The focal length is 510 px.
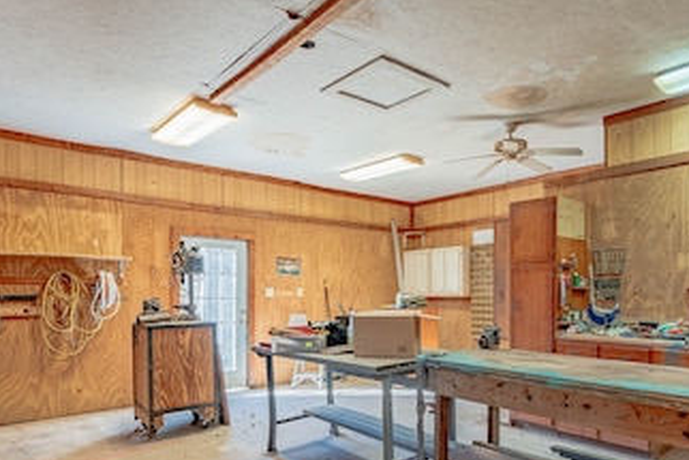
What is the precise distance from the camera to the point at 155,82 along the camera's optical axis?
162 inches

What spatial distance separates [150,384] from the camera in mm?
4401

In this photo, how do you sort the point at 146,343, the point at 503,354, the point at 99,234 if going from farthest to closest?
the point at 99,234 → the point at 146,343 → the point at 503,354

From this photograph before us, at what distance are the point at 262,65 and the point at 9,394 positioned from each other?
4001 mm

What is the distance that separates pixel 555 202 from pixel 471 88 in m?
1.27

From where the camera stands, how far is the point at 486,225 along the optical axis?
744cm

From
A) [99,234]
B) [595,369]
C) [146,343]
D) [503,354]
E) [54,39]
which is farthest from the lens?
[99,234]

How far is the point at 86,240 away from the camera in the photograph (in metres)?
5.43

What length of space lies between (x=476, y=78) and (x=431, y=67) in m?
0.40

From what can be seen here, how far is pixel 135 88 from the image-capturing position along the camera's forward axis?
423cm

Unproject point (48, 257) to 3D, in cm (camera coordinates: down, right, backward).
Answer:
(33, -294, -528)

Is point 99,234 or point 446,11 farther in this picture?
point 99,234

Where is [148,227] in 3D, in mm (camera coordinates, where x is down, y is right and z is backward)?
(28, -2194, -5957)

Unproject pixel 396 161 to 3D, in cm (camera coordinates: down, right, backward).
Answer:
(-76, 65, -618)

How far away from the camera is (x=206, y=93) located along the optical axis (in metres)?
4.33

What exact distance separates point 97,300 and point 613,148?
5354mm

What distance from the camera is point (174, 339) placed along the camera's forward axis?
15.1ft

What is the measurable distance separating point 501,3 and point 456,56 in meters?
0.66

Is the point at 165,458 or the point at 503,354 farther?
the point at 165,458

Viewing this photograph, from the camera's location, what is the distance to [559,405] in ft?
6.95

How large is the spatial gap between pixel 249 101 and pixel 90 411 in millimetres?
3614

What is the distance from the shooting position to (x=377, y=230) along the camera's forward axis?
816 centimetres

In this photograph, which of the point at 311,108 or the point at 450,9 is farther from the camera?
the point at 311,108
